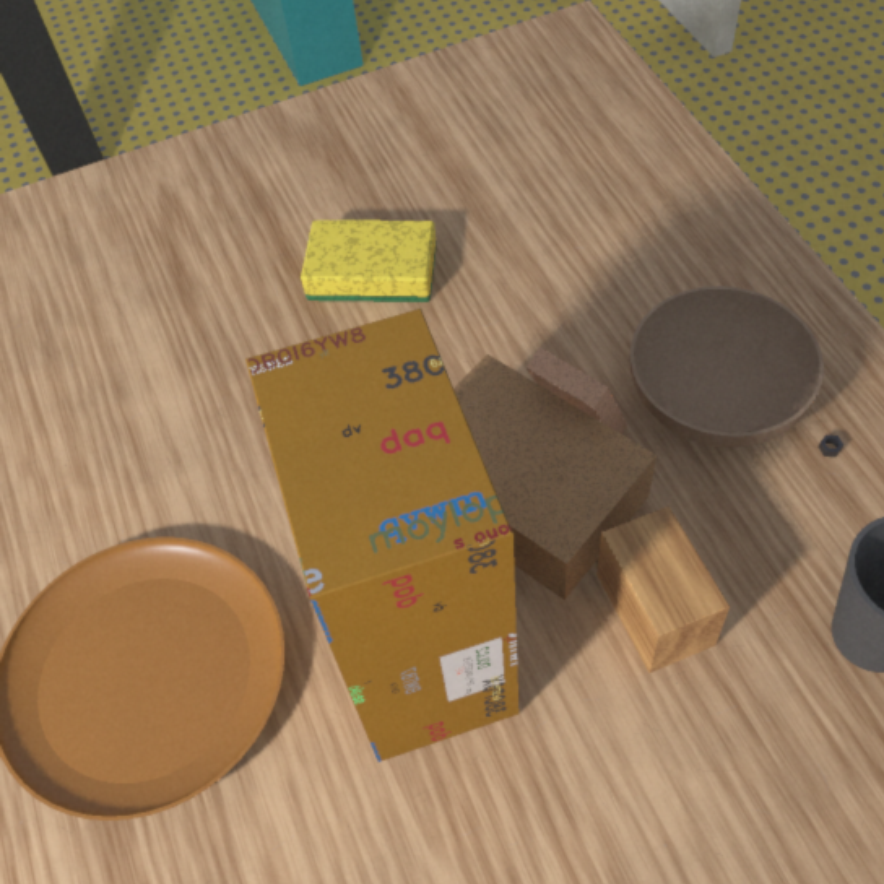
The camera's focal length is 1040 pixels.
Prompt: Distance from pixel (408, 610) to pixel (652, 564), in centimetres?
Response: Approx. 19 centimeters.

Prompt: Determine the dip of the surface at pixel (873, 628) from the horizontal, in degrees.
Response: Approx. 83 deg.

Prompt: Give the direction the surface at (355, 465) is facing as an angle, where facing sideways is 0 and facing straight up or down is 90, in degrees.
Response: Approx. 90 deg.

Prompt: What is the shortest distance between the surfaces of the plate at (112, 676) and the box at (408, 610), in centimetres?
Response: Approx. 3 centimeters.

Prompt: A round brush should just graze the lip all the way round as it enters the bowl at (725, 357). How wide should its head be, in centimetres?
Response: Approx. 12 centimeters.

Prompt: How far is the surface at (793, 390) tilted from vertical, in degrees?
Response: Approx. 45 deg.

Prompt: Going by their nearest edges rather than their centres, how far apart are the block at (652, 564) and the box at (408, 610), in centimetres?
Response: Approx. 7 centimeters.

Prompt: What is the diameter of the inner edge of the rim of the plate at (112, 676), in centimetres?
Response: Approx. 17 centimeters.

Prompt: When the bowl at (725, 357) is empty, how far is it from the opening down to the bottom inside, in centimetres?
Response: Approx. 3 centimeters.

